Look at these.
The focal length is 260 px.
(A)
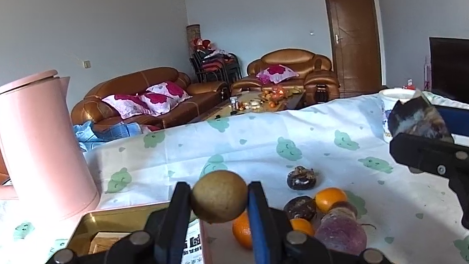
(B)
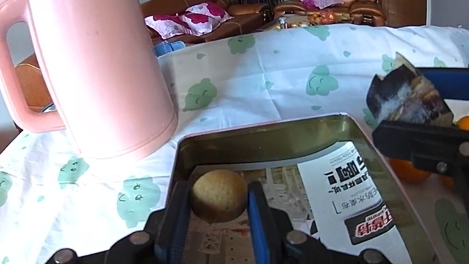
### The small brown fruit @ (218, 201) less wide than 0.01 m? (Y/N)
N

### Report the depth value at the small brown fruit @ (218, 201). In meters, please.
0.107

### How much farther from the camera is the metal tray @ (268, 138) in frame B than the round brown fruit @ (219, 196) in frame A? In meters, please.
0.108

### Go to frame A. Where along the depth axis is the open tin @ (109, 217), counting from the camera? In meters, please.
0.283

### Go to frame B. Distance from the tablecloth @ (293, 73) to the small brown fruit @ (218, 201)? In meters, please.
0.296

